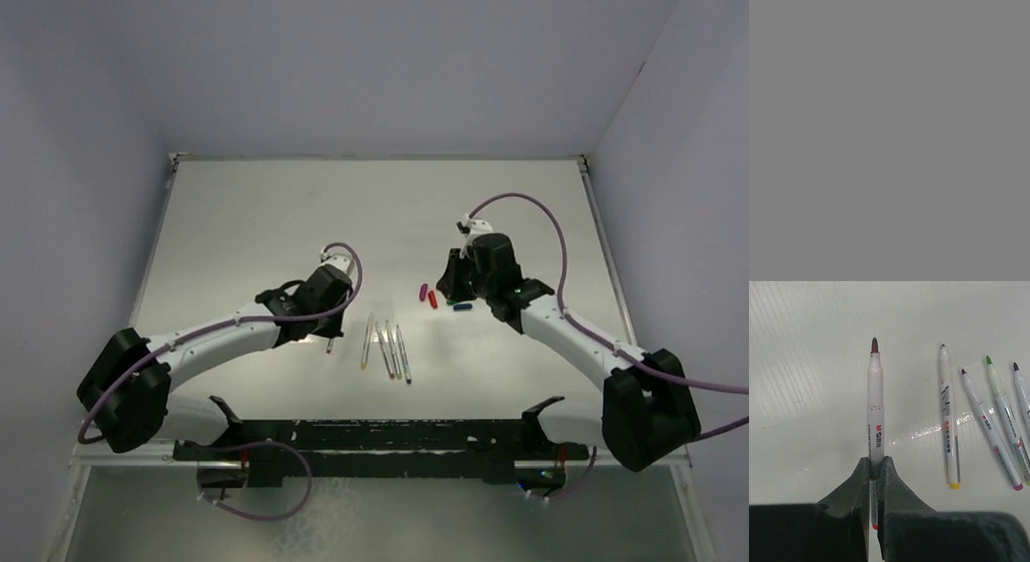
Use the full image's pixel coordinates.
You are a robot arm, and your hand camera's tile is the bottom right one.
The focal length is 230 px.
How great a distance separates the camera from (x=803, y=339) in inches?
6.85

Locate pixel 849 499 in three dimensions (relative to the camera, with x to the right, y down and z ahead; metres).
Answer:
(-0.014, 0.028, 0.081)

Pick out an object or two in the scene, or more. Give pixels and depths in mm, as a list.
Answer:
- red pen (874, 406): 120 mm

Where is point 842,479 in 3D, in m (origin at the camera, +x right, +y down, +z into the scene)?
(-0.042, 0.053, 0.206)

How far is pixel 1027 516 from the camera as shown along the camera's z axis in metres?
0.237

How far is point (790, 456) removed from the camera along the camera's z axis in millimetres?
196

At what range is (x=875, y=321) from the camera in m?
0.176

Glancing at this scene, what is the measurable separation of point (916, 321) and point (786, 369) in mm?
109

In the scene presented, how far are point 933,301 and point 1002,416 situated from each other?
114 mm

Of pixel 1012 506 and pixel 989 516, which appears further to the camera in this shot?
pixel 1012 506

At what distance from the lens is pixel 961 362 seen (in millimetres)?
190

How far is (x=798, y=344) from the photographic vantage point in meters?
0.175

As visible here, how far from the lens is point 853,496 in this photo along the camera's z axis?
0.280ft

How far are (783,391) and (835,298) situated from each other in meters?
0.083

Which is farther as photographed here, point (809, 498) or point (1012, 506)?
point (1012, 506)

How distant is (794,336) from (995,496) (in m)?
0.233

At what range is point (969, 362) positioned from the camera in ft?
0.625

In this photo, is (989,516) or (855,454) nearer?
(989,516)
